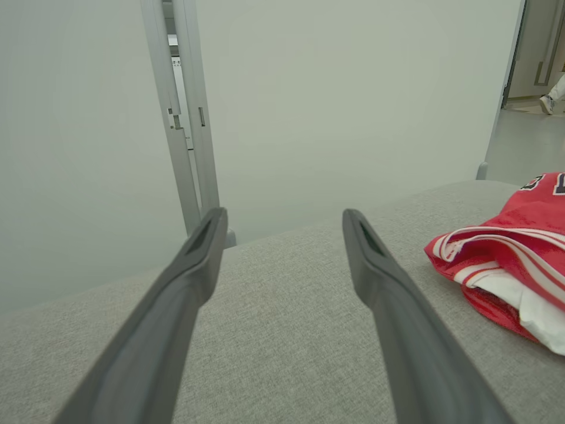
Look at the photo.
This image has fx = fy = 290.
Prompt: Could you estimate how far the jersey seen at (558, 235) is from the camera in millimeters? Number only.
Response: 223

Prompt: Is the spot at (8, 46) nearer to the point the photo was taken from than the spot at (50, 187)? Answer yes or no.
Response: Yes.

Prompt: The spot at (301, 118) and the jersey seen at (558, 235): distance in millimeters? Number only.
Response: 484

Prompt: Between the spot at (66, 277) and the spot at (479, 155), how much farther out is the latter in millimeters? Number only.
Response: 431

